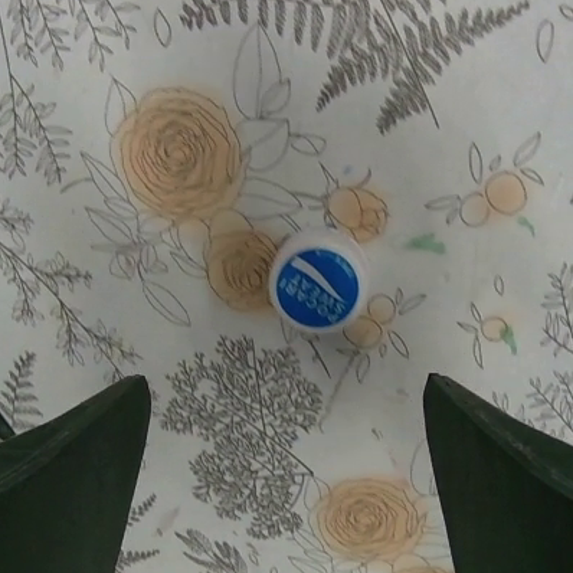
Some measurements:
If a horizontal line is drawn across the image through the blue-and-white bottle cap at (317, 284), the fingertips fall below it.
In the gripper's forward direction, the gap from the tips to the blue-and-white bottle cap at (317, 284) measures 32 millimeters.
